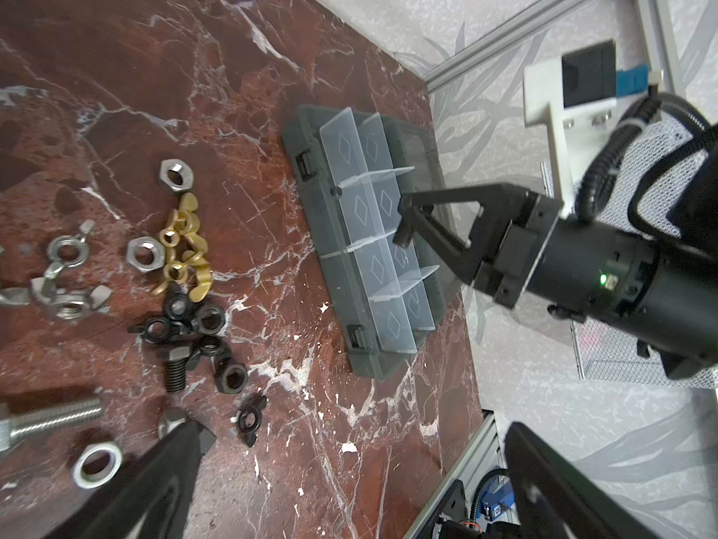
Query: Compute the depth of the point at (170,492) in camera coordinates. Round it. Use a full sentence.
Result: The camera is separated from the point at (170,492) by 3 inches.
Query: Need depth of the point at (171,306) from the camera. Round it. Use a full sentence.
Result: From the viewpoint of this photo, the point at (171,306) is 9 inches away.
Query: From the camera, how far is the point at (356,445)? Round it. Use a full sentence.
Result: Relative to the camera, the point at (356,445) sits at a depth of 14 inches.
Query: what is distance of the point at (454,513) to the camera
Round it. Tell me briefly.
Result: The point at (454,513) sits 19 inches from the camera.
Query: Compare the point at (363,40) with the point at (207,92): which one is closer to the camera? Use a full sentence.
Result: The nearer to the camera, of the point at (363,40) and the point at (207,92), is the point at (207,92).
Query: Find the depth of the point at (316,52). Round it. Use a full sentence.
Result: The distance from the camera to the point at (316,52) is 16 inches.
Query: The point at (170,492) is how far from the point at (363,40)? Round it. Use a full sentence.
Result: A string stretched from the point at (363,40) to the point at (170,492) would measure 23 inches.
